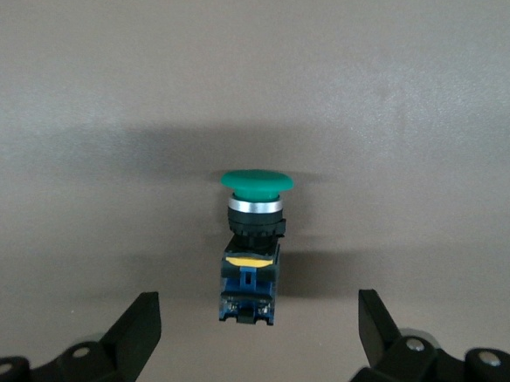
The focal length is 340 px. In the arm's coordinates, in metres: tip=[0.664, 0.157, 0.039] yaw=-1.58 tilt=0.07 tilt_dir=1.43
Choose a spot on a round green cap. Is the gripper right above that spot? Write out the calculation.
Round green cap: pixel (251, 185)
Spot straight below the gripper: (261, 287)
Gap right in the picture ≈ -0.004 m
Gap up in the picture ≈ 0.054 m
Picture right, in the arm's axes = (cos(yaw), sin(yaw)) = (cos(-1.58), sin(-1.58)) = (-0.009, -1.000)
Picture up, in the arm's axes = (-sin(yaw), cos(yaw)) = (1.000, -0.009)
Move = gap right · picture right + gap up · picture up = -0.004 · (-0.009, -1.000) + 0.054 · (1.000, -0.009) = (0.054, 0.004) m
Target = tip + move = (0.664, 0.157) + (0.054, 0.004) = (0.718, 0.161) m
Length of the move = √(0.054² + 0.004²) = 0.054 m
Lined up (within 0.02 m)? 0.054 ≥ 0.02, so no
